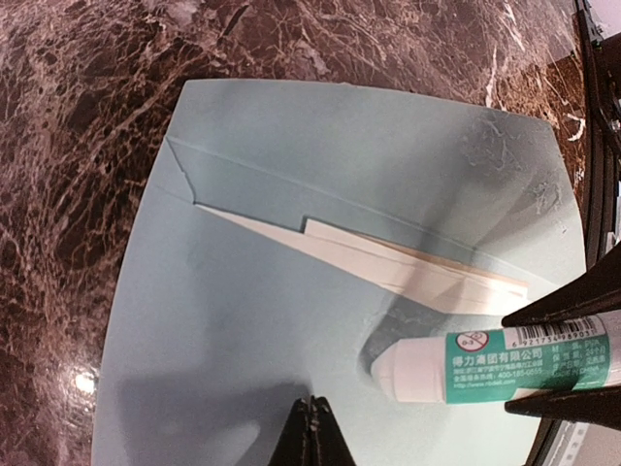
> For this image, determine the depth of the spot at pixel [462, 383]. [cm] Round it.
roughly 8 centimeters
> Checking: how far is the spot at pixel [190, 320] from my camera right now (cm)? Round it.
roughly 9 centimeters
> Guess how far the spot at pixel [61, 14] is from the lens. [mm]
roughly 76 millimeters
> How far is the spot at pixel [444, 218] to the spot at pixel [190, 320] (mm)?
roughly 91 millimeters
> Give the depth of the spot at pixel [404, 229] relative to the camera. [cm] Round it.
roughly 11 centimeters
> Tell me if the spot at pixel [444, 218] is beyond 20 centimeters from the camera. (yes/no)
no
